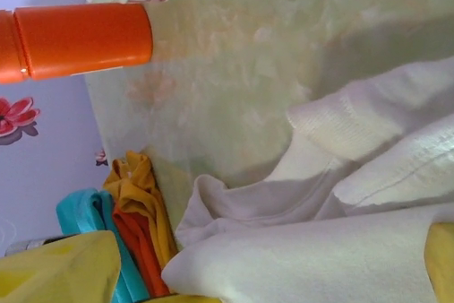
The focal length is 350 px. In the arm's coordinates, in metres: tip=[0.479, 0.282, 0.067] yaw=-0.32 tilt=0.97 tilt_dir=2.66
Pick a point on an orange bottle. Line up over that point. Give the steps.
Orange bottle: at (38, 43)
Where the gripper would land: (360, 200)
Gap right in the picture ≈ -0.220 m
Gap up in the picture ≈ 0.039 m
Picture right, in the arm's axes = (cos(yaw), sin(yaw)) = (cos(-0.32), sin(-0.32)) = (0.949, -0.315)
Picture up, in the arm's axes = (-sin(yaw), cos(yaw)) = (0.315, 0.949)
Move = gap right × picture right + gap up × picture up = -0.220 × (0.949, -0.315) + 0.039 × (0.315, 0.949) = (-0.196, 0.106) m
Goal = tip + move = (0.479, 0.282) + (-0.196, 0.106) = (0.283, 0.388) m
Distance to move = √((-0.196)² + 0.106²) = 0.223 m
Lined up before moving (within 0.02 m)? 0.223 ≥ 0.02, so no
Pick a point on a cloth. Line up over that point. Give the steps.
Cloth: at (132, 185)
Where the gripper would land: (360, 200)
Gap right in the picture ≈ -0.286 m
Gap up in the picture ≈ -0.119 m (as if seen from straight overhead; perspective puts the point's pixel above the landing spot)
Picture right, in the arm's axes = (cos(yaw), sin(yaw)) = (cos(-0.32), sin(-0.32)) = (0.949, -0.315)
Picture up, in the arm's axes = (-sin(yaw), cos(yaw)) = (0.315, 0.949)
Move = gap right × picture right + gap up × picture up = -0.286 × (0.949, -0.315) + (-0.119) × (0.315, 0.949) = (-0.309, -0.023) m
Goal = tip + move = (0.479, 0.282) + (-0.309, -0.023) = (0.170, 0.259) m
Distance to move = √((-0.309)² + (-0.023)²) = 0.310 m
Lined up before moving (within 0.02 m)? 0.310 ≥ 0.02, so no
